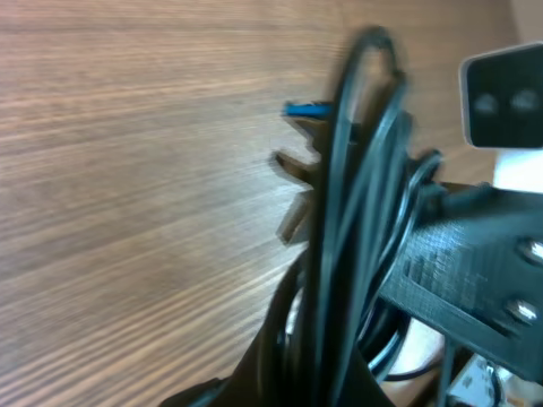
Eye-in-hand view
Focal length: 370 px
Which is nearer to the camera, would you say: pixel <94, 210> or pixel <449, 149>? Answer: Measured from the camera, the closer of pixel <94, 210> and pixel <449, 149> is pixel <94, 210>.
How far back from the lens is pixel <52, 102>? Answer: The range from the camera to pixel <52, 102> is 23cm.
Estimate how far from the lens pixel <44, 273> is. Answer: Pixel <44, 273> has a depth from the camera of 22cm.
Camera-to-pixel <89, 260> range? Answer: The picture puts pixel <89, 260> at a depth of 23cm.
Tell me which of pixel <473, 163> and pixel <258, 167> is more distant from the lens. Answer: Given pixel <473, 163> and pixel <258, 167>, the farther one from the lens is pixel <473, 163>.
